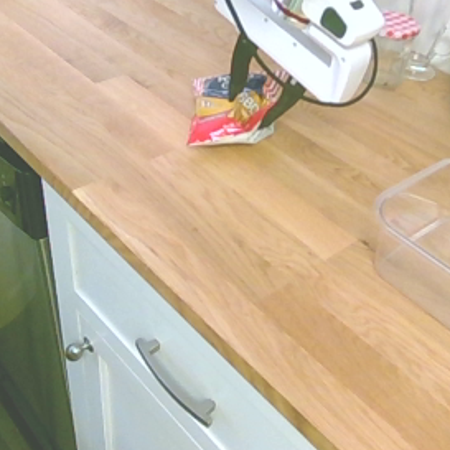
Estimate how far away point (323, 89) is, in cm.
69.5
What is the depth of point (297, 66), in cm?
70.7
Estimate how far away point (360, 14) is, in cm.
65.4
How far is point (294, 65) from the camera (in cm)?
70.9
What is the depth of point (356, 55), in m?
0.664
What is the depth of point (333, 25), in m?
0.640
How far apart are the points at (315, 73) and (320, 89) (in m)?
0.019
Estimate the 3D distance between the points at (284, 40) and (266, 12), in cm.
3.8
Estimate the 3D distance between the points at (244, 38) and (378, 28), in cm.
16.4
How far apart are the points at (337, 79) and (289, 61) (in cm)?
6.7
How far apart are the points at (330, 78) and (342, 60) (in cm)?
3.1
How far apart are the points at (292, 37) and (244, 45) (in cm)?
7.8
